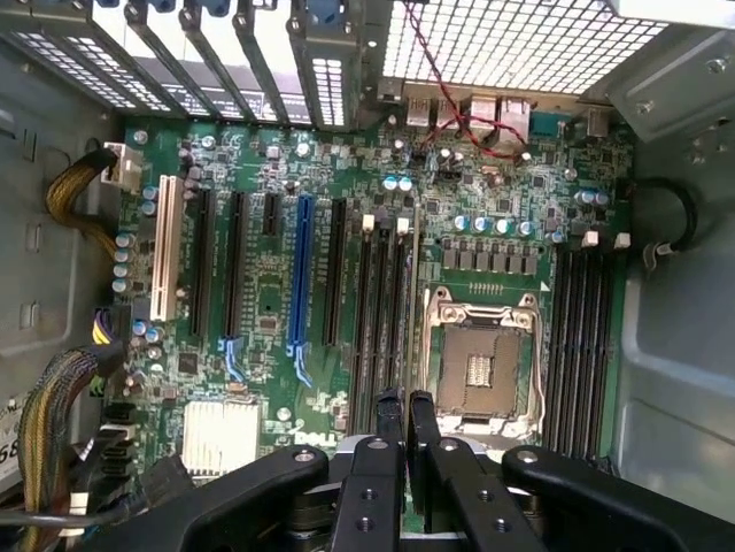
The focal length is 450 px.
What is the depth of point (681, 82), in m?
0.192
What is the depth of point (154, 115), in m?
0.274
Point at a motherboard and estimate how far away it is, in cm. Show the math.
Location: (304, 273)
Edge pixels: (115, 301), (622, 291)
Apparent span = √((622 − 115)² + (301 − 291)²) = 507 px
Actual span ≈ 31.8 cm
Depth = focal length × actual span / apparent span = 450 × 31.8 / 507 = 28.2 cm
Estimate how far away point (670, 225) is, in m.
0.253
